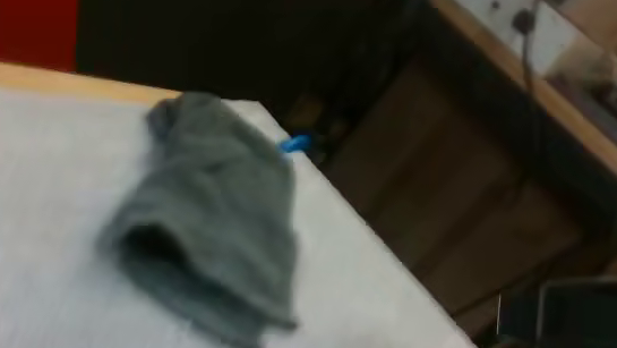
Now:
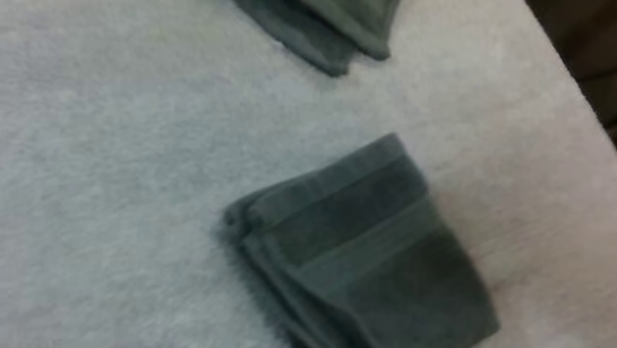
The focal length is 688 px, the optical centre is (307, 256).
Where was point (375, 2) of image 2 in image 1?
[272, 271]
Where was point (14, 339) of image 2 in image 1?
out of view
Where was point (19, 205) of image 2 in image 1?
out of view
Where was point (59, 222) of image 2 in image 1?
out of view
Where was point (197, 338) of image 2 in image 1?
out of view
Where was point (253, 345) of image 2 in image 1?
out of view
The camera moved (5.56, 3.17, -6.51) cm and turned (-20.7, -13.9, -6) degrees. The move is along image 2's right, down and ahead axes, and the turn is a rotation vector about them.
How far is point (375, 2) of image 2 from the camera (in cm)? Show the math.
Match in image 1: (272, 271)
Lens distortion: small
Corrected for the turn = (272, 271) rotated by (20.7, 13.9, 6) degrees = (458, 15)
Disparity in x = 458 - 375 = 83 px
Pixels from centre = 458 - 307 = 151 px
Depth = (focal length × move right - pixels from centre × move ahead) / disparity = (688 × 5.56 - 151 × (-6.51)) / 83 = (3825.28 - (-983.01)) / 83 = 4808.29 / 83 = 57.9 cm
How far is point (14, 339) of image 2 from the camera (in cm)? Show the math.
Match in image 1: out of view, so can't triangulate
Depth by eye ≈ 32.5 cm
